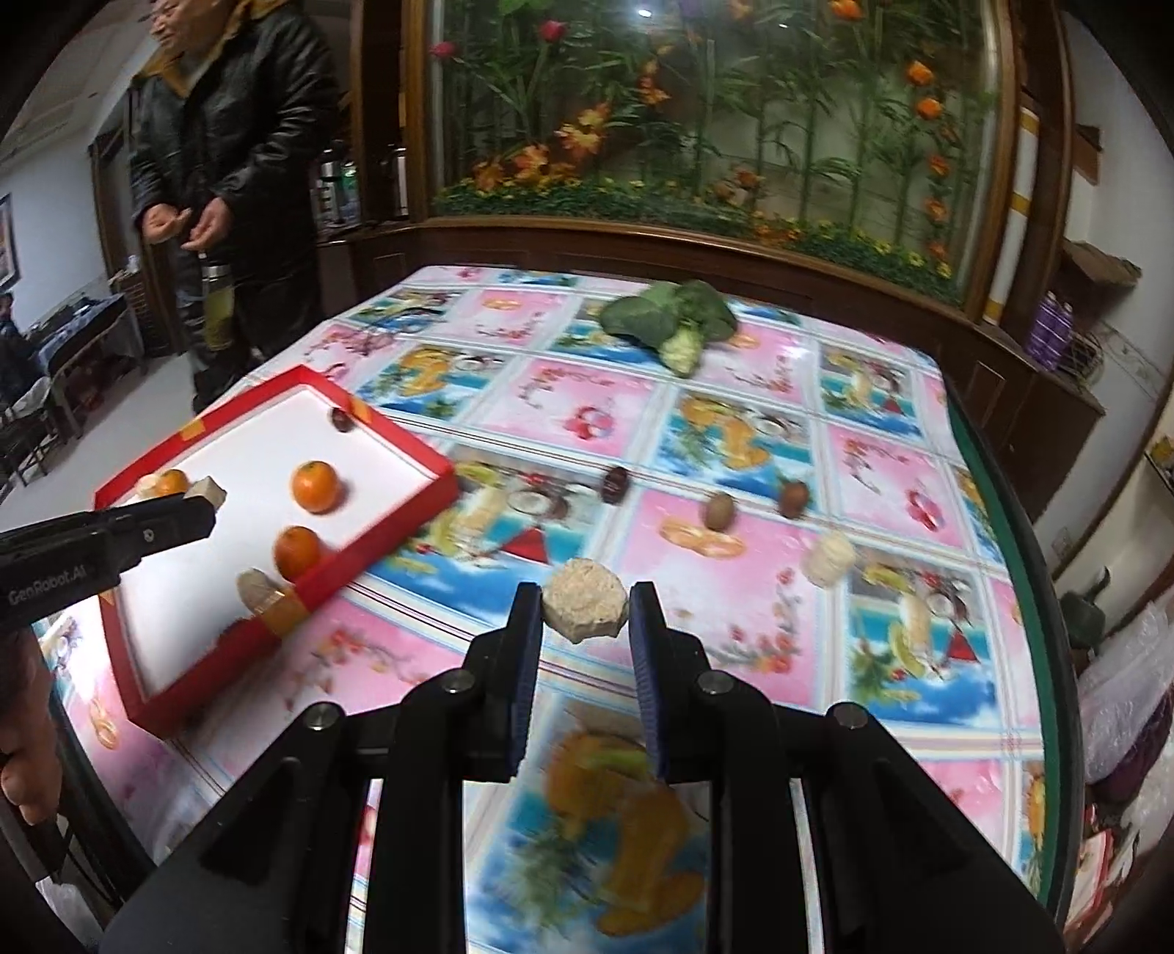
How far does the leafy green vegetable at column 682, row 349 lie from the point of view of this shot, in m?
0.399m, roughly.
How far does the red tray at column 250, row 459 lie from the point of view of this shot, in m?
0.304m, roughly.
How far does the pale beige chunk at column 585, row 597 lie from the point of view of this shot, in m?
0.118m, roughly.
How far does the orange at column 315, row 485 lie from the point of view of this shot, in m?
0.251m, roughly.
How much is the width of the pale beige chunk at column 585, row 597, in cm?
That'd be about 2.3cm.
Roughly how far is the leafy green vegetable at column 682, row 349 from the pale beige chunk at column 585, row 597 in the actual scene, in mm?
I'd say 333mm.
